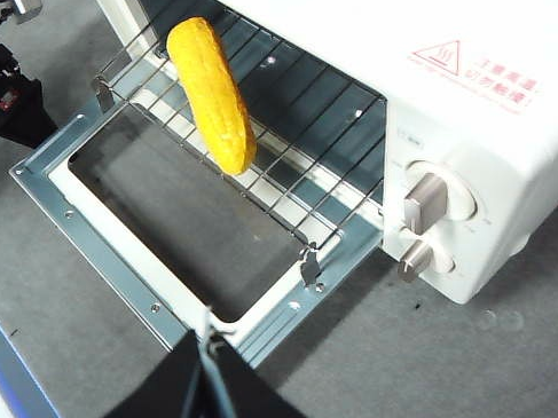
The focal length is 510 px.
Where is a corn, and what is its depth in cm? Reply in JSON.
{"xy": [194, 46], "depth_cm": 37.3}
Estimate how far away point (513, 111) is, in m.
0.198
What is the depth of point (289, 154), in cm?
44.0
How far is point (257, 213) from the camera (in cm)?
44.0
